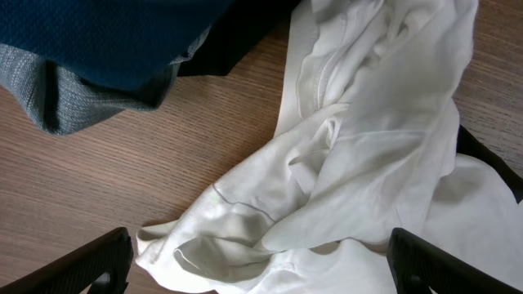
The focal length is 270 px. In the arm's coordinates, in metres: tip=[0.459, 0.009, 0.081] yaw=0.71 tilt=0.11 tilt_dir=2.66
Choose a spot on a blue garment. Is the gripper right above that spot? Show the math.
Blue garment: pixel (113, 40)
Spot straight below the gripper: (265, 161)
Error right in the image: about -0.045 m
Error up in the image: about 0.067 m
Image right, in the arm's axes = (cos(yaw), sin(yaw)) = (cos(0.71), sin(0.71)) = (0.758, 0.652)
Image up, in the arm's axes = (-sin(yaw), cos(yaw)) = (-0.652, 0.758)
Move = error right * image right + error up * image up = -0.045 * (0.758, 0.652) + 0.067 * (-0.652, 0.758) = (-0.078, 0.021) m
New position = tip + move = (0.459, 0.009) + (-0.078, 0.021) = (0.381, 0.030) m
Distance to move = sqrt((-0.078)^2 + 0.021^2) = 0.081 m
Lined up (within 0.02 m)? 0.081 >= 0.02, so no
